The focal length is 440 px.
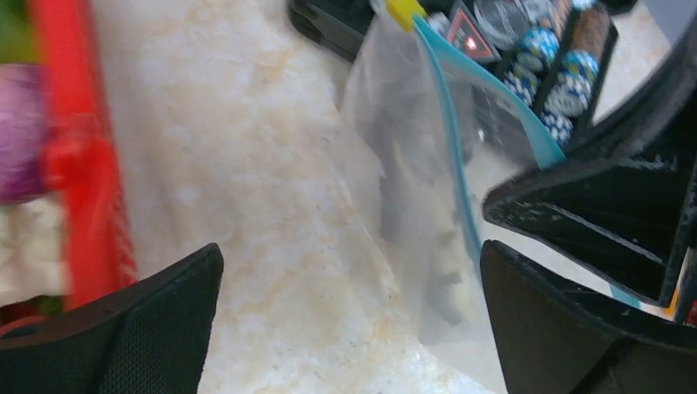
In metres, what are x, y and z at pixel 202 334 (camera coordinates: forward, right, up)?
(0.129, -0.043, -0.041)

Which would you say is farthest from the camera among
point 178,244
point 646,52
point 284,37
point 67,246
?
point 646,52

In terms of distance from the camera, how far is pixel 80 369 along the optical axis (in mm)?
72

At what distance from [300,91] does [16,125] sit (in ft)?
0.866

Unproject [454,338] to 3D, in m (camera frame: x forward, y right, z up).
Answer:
(0.405, 0.099, -0.132)

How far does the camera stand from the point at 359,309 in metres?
0.392

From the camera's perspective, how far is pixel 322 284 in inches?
15.31

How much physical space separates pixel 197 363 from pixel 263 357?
0.254 m

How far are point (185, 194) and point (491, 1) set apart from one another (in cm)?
35.6

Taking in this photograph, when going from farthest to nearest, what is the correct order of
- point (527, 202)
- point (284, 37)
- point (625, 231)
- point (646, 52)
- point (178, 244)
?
point (646, 52), point (284, 37), point (178, 244), point (527, 202), point (625, 231)

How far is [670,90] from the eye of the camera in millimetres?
112

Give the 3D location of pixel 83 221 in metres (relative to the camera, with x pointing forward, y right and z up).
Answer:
(0.134, -0.081, -0.008)

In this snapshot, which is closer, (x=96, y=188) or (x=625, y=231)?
(x=96, y=188)

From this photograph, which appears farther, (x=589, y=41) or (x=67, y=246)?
(x=589, y=41)

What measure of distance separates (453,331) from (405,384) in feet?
0.216

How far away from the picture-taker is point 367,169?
430 mm

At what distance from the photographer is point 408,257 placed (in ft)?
1.361

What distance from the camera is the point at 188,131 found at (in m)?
0.395

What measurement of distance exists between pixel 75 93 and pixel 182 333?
0.315 feet

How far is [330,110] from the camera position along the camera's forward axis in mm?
436

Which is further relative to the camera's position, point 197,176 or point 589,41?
point 589,41

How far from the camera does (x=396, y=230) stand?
41.9 cm

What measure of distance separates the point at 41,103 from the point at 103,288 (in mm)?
127
